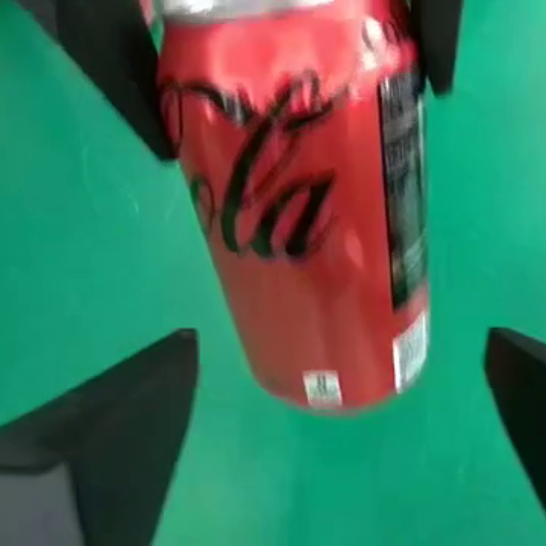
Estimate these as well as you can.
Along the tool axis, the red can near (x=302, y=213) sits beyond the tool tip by 1 cm.
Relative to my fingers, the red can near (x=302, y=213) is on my left.
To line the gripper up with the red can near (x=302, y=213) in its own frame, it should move 1 cm left and 3 cm up.
